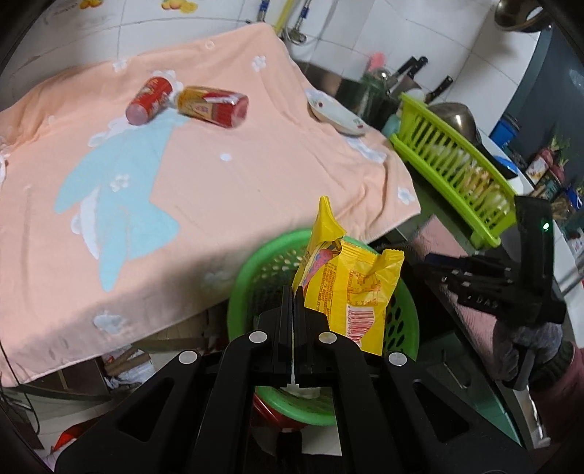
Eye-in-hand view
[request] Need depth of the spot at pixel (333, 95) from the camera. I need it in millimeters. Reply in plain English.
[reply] Relative to the camera, the spot at pixel (333, 95) sits at a depth of 640 millimeters.
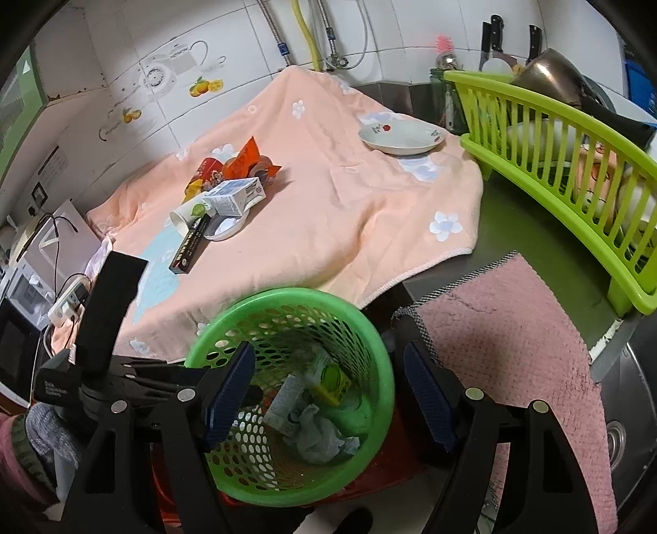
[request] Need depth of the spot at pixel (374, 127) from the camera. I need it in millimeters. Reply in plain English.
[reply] Relative to the camera, the spot at pixel (374, 127) sits at a depth of 507 millimeters.
